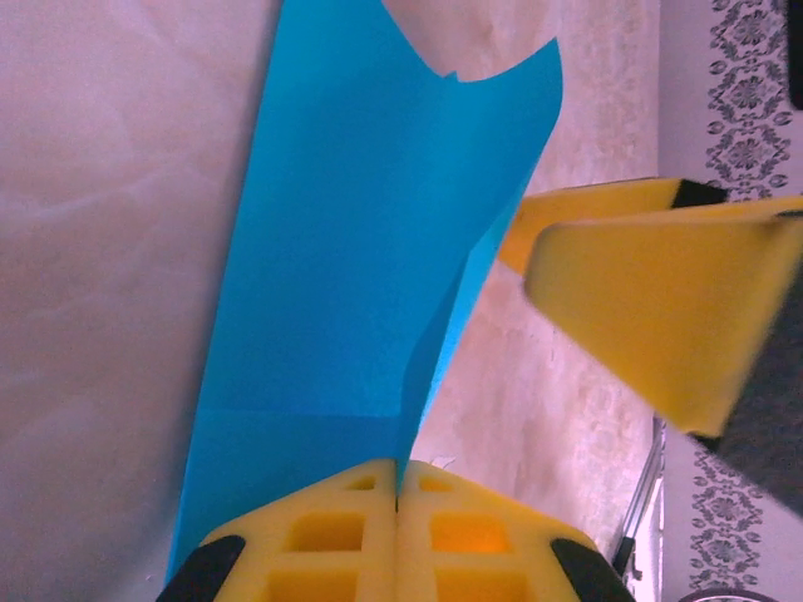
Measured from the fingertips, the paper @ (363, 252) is 5.8 centimeters away.
